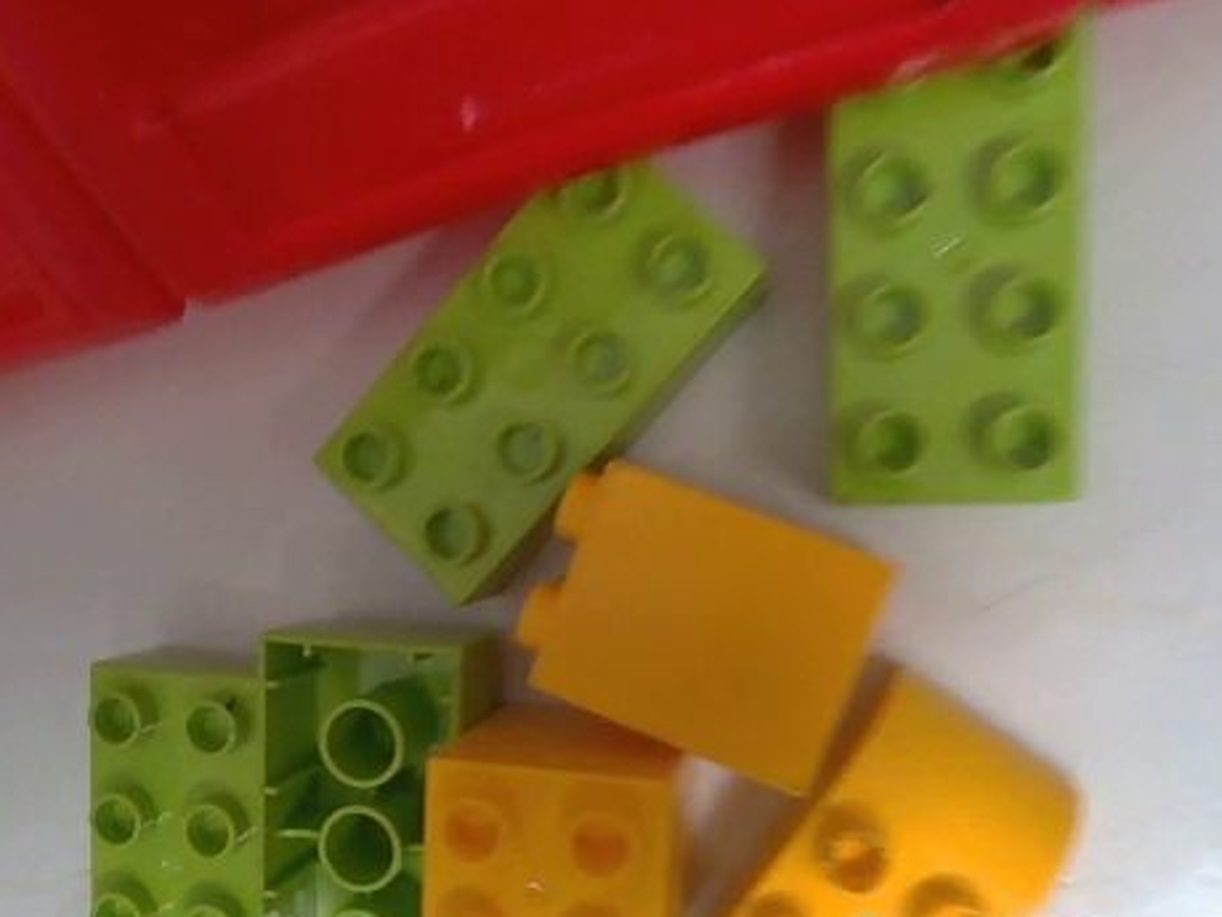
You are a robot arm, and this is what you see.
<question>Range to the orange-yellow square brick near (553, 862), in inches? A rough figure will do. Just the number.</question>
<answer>5</answer>
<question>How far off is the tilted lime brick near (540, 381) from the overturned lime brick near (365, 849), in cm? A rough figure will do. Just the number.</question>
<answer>8</answer>
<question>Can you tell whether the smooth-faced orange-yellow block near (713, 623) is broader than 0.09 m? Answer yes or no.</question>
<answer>no</answer>
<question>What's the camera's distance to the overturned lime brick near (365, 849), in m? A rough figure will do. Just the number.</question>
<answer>0.16</answer>
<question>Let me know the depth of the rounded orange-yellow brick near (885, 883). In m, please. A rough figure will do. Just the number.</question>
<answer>0.14</answer>
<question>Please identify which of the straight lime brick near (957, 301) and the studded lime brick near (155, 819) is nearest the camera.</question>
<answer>straight lime brick</answer>
